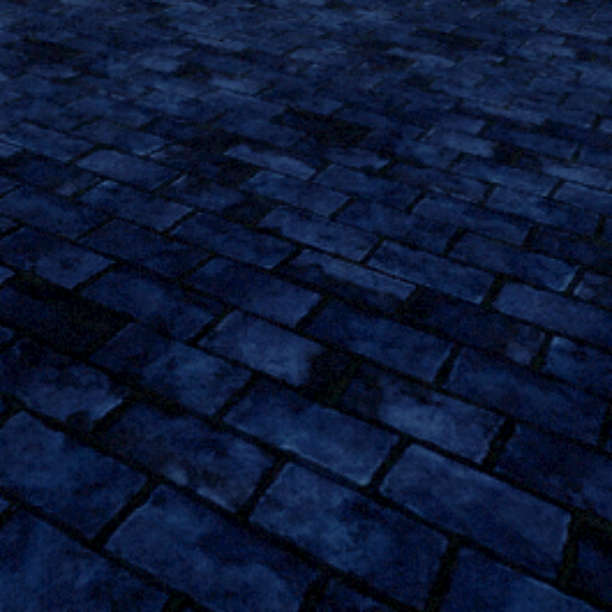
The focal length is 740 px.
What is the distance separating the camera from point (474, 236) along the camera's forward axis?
2328 millimetres

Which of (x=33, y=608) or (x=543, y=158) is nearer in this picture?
(x=33, y=608)

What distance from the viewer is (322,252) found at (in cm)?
219

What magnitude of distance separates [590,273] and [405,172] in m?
0.77

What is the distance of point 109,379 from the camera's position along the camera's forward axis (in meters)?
1.69

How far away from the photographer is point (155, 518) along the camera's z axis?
4.58 feet

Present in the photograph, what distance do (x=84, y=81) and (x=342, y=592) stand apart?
8.51 feet

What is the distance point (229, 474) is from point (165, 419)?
0.69ft

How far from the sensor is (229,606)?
1265mm

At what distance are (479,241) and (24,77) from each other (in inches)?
83.4

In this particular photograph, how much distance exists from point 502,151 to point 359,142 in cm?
56

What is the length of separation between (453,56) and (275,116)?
1.29m

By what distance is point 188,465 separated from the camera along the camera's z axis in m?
1.50

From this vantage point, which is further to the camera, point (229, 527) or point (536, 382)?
point (536, 382)

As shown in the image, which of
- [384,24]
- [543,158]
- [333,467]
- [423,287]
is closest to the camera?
[333,467]

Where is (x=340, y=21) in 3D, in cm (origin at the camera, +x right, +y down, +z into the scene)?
(19, -162, 417)

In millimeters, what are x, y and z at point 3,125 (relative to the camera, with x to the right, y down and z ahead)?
(-1147, -683, 2754)

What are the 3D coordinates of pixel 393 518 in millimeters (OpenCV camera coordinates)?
(168, 409, 1439)

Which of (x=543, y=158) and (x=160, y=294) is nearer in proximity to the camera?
(x=160, y=294)

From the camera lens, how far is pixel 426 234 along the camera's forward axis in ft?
7.61

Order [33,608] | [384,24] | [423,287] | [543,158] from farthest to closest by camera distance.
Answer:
[384,24], [543,158], [423,287], [33,608]

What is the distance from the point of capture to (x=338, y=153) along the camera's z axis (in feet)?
9.04
